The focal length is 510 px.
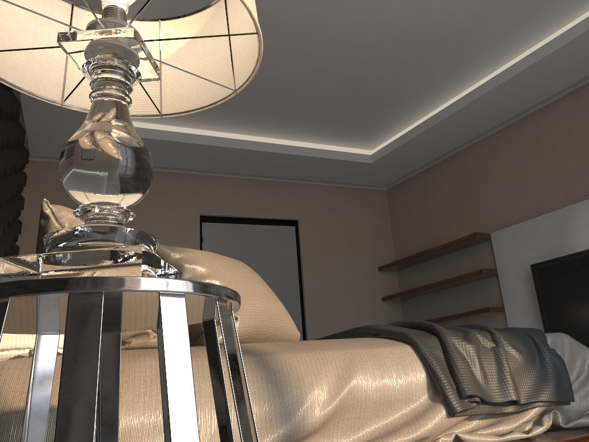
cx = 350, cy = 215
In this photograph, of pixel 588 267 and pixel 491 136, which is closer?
pixel 588 267

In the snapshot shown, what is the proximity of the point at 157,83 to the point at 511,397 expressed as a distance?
4.09ft

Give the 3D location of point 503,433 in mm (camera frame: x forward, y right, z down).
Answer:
(1450, 437, 622)

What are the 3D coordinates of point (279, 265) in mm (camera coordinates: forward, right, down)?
(5018, -698, 492)

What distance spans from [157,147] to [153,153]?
0.14 m

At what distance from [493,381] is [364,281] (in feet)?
12.6

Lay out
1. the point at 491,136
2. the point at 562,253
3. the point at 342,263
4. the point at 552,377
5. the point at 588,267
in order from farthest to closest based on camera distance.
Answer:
the point at 342,263 > the point at 491,136 > the point at 562,253 > the point at 588,267 > the point at 552,377

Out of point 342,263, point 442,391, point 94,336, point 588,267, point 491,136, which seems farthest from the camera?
point 342,263

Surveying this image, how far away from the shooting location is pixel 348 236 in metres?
5.41

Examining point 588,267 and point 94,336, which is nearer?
point 94,336

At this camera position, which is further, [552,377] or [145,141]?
[145,141]

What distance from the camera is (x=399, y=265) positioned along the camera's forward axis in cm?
524

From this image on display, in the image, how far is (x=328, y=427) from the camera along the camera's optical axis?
4.17ft

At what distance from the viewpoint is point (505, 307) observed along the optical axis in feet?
14.2

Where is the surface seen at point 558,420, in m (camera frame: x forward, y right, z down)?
(1.55, 0.64, 0.62)

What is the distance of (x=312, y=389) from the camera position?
127 centimetres

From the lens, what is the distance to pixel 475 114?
430 centimetres

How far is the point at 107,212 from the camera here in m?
0.68

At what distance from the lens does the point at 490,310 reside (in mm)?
4219

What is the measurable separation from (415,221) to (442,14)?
249 centimetres

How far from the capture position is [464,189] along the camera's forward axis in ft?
16.0

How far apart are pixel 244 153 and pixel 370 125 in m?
1.17

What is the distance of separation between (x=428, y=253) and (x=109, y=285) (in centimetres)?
446
